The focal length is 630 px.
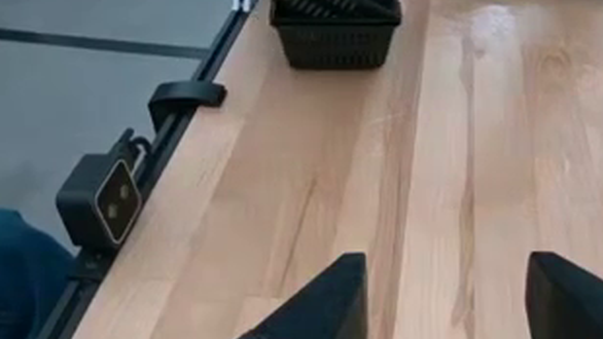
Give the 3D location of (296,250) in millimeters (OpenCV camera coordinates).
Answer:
(-2, 53, 419)

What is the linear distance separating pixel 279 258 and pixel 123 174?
115mm

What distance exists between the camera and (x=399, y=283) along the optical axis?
15.42 inches

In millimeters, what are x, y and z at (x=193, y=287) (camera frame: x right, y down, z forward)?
(-65, 73, 402)

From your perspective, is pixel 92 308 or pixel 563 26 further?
pixel 563 26

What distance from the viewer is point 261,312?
1.260 feet

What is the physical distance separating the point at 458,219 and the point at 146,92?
5.255 feet

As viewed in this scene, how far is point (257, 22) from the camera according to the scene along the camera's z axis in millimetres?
651

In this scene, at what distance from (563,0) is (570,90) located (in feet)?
0.57

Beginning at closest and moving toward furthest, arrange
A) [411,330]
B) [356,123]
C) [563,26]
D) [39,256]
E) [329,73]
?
[411,330], [356,123], [329,73], [563,26], [39,256]

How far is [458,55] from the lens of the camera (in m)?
0.59

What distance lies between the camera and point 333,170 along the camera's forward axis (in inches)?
18.69

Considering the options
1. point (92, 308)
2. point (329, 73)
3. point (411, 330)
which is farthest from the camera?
point (329, 73)

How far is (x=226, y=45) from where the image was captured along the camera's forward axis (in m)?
0.62

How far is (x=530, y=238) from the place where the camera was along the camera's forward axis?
411 mm

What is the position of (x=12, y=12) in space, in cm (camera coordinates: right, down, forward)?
(-99.0, -54.4, 232.0)

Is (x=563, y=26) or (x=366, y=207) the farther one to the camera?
(x=563, y=26)

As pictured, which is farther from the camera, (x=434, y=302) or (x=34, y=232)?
(x=34, y=232)

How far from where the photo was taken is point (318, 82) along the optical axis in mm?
562

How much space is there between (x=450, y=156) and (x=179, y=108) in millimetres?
230

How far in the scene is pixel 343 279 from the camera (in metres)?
0.09

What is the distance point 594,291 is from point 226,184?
400 millimetres

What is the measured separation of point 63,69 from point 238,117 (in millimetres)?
1666
